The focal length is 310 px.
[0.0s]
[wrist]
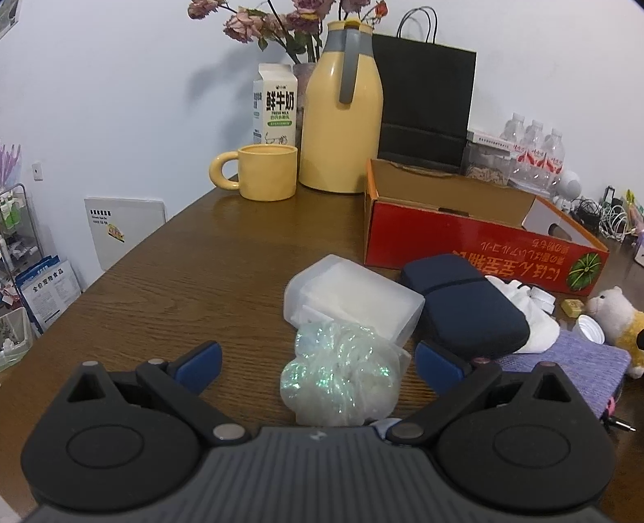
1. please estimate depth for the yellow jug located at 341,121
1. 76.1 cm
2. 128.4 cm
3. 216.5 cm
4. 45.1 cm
4. 45.1 cm
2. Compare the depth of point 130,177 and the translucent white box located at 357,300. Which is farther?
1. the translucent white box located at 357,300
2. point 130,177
2. point 130,177
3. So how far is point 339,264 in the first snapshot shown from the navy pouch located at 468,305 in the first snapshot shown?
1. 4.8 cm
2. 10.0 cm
2. 10.0 cm
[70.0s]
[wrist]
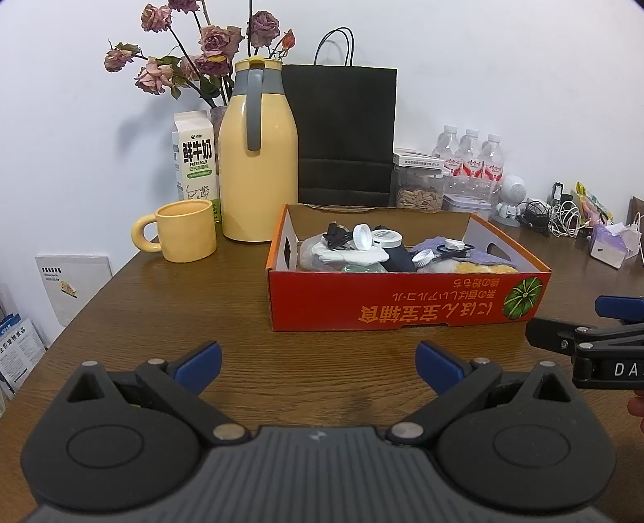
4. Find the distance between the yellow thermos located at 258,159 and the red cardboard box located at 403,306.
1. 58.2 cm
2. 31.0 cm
2. 31.0 cm
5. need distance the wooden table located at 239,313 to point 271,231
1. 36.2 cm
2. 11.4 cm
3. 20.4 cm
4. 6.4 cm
3. 20.4 cm
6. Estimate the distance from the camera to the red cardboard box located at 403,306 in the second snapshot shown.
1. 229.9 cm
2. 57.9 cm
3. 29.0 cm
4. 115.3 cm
3. 29.0 cm
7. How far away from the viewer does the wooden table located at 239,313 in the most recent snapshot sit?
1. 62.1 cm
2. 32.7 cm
2. 32.7 cm
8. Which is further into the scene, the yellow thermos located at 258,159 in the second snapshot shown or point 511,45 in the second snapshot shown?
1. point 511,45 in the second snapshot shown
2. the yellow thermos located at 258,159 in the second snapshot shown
1. point 511,45 in the second snapshot shown
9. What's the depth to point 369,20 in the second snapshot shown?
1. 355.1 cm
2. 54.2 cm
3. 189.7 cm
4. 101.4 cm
2. 54.2 cm
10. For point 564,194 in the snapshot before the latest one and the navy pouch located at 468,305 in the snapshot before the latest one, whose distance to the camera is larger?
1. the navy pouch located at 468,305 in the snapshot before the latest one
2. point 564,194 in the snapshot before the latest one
2. point 564,194 in the snapshot before the latest one
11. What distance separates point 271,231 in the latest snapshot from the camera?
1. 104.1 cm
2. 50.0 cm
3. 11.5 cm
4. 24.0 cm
2. 50.0 cm
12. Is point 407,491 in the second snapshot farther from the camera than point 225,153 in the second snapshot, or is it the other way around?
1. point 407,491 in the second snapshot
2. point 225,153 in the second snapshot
2. point 225,153 in the second snapshot
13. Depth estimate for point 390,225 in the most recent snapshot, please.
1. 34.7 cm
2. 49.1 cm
2. 49.1 cm
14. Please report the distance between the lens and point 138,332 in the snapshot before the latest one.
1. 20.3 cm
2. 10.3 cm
1. 20.3 cm
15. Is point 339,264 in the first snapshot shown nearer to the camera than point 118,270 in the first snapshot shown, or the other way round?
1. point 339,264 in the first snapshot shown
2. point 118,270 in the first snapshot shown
1. point 339,264 in the first snapshot shown
